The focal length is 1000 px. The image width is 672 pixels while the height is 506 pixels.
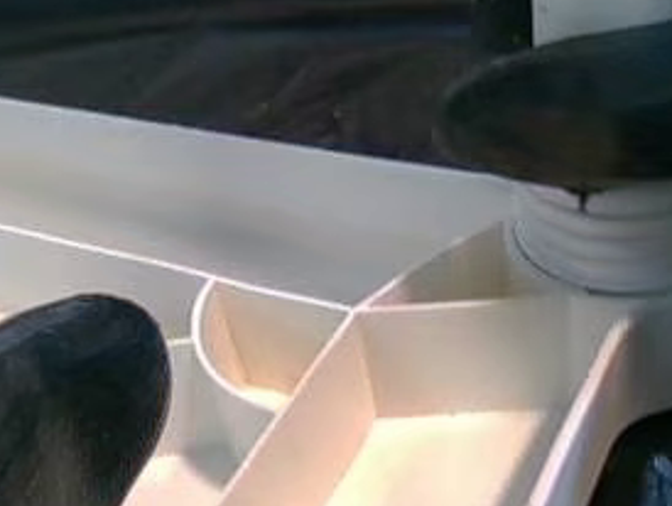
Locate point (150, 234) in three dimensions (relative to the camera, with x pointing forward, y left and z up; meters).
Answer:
(0.275, 0.050, 0.005)

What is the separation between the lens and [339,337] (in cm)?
19.3

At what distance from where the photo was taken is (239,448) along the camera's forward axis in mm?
195

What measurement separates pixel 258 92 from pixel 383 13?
59 mm

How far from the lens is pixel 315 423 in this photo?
18.6 cm

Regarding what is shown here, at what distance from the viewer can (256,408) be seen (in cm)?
18.7

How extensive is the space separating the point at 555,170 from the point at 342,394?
58mm

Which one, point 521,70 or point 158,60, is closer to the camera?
point 521,70

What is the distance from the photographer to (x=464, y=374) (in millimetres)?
198

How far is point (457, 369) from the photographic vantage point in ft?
0.650

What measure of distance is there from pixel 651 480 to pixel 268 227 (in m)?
0.115

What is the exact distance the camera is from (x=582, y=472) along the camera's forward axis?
174 millimetres

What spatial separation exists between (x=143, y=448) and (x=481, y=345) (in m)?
0.110

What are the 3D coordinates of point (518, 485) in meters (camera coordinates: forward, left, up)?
(0.183, -0.034, -0.043)

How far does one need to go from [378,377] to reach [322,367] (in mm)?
16

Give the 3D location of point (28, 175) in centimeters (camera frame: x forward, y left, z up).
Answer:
(29.4, 8.9, 2.2)

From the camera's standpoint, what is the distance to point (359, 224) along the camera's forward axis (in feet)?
0.795

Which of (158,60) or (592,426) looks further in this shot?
(158,60)

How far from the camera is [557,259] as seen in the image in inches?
7.85

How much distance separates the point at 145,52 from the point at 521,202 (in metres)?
0.222
